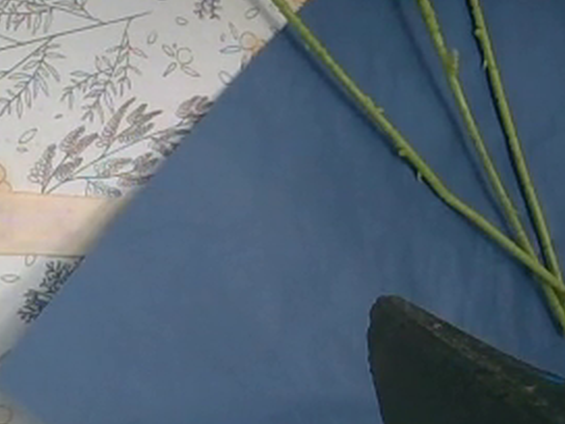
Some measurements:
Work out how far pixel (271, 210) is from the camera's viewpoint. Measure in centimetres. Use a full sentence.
Pixel (271, 210) appears at a camera distance of 39.5 cm.
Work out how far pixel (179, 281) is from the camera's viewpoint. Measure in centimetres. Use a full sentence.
Pixel (179, 281) appears at a camera distance of 36.0 cm.
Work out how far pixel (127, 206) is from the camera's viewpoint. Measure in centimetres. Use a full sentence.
Pixel (127, 206) appears at a camera distance of 34.8 cm.
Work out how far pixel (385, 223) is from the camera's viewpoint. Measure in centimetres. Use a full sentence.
Pixel (385, 223) appears at a camera distance of 43.7 cm.
